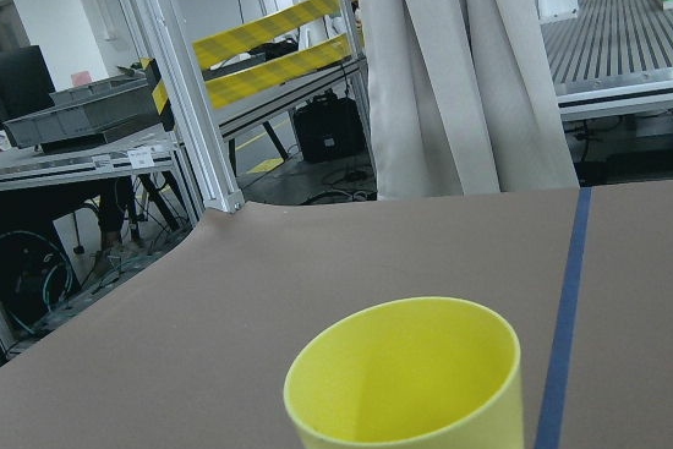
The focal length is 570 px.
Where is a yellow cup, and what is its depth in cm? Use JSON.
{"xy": [409, 383], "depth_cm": 22.4}
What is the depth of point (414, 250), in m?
0.46
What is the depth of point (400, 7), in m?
1.04
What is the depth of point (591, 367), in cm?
29.0
